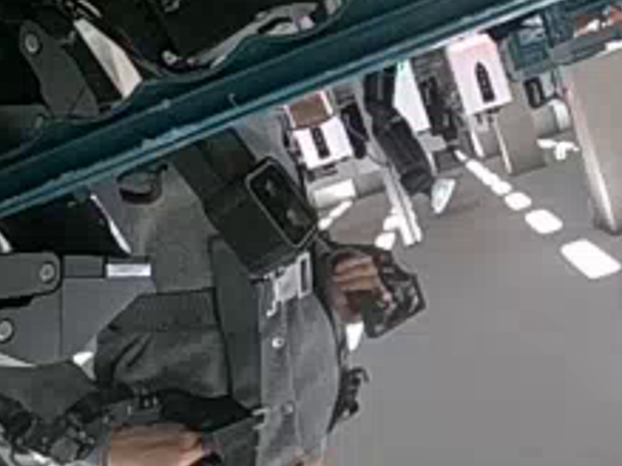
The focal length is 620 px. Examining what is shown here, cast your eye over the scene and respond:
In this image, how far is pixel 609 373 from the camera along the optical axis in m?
3.21

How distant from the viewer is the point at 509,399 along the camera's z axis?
3.40 metres

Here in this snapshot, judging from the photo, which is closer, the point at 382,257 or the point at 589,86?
the point at 382,257

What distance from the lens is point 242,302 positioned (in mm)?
897

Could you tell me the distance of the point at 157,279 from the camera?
86.7cm

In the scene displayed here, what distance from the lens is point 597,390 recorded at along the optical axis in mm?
3098

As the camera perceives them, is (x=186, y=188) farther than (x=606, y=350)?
No

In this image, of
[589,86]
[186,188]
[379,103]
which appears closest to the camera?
[186,188]

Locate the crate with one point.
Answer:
(359,44)

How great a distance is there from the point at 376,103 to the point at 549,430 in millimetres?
1811

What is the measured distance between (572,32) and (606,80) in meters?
4.11

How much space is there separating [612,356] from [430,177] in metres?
1.73

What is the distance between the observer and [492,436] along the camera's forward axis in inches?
122.28

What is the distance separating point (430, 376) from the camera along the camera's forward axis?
4.18 m

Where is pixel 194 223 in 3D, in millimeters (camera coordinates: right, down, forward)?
(-153, -13, 860)

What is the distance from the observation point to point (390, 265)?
1062 millimetres

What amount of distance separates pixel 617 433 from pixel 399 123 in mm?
1748

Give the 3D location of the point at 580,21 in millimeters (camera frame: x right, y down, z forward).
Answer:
(957, -758, 2095)
